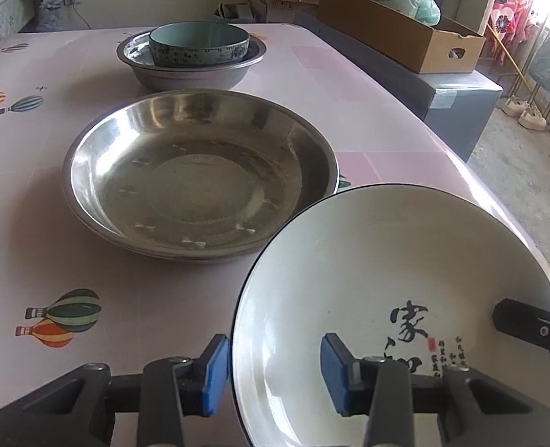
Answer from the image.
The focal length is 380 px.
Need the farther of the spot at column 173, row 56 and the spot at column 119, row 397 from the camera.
The spot at column 173, row 56

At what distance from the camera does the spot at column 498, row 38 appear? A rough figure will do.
1982 mm

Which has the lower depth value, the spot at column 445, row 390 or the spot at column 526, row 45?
The spot at column 445, row 390

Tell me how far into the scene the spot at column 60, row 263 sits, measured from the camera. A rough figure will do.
224 mm

